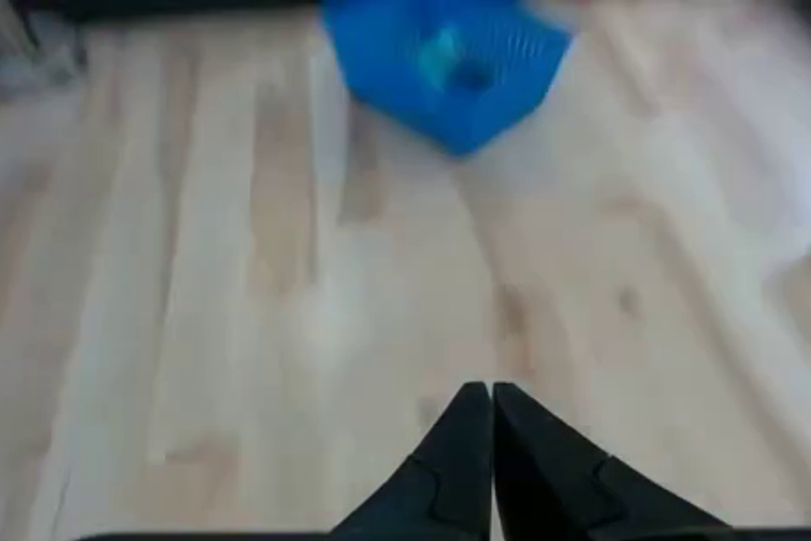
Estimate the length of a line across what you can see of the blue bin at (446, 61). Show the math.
Actual size ~ 15.3 cm
Opposite edges: (345, 77), (552, 77)
Size in pixels = 552 - 345 = 207 px
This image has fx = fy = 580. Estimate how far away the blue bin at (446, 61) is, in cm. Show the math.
Depth = focal length * actual size / size in pixels = 580 * 15.3 / 207 = 42.9 cm
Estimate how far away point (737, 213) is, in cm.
37.6
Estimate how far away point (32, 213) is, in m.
0.366
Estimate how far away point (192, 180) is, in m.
0.387
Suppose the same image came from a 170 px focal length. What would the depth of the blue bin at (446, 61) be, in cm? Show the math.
Depth = focal length * actual size / size in pixels = 170 * 15.3 / 207 = 12.6 cm
